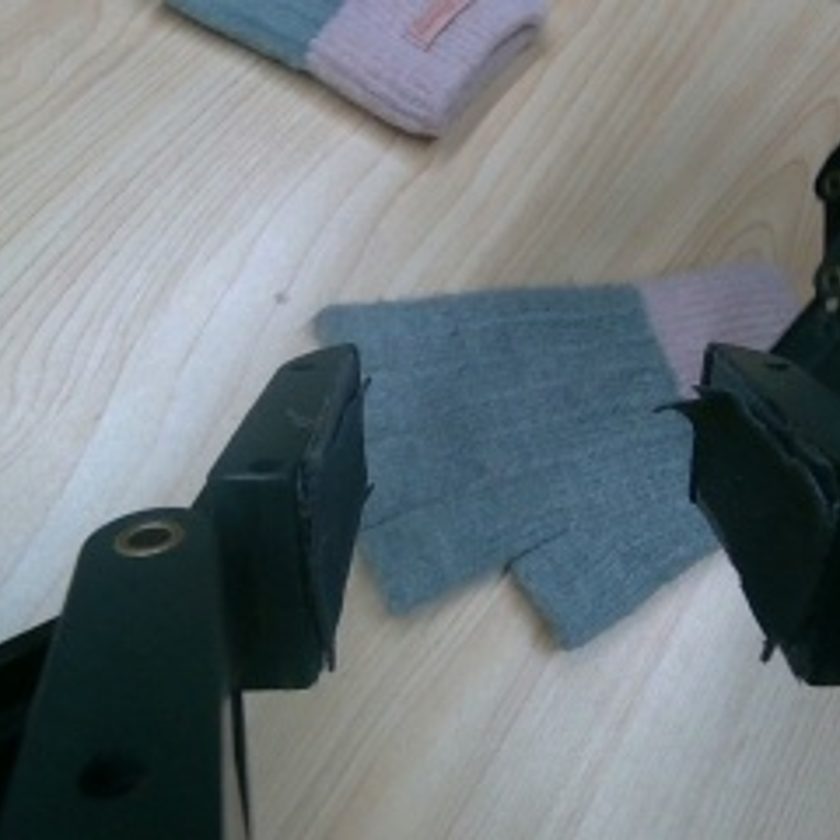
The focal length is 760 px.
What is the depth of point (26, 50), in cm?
25.0
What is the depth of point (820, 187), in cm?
18.5
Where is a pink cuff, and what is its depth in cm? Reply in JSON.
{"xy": [411, 54], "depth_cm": 25.5}
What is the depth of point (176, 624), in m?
0.063
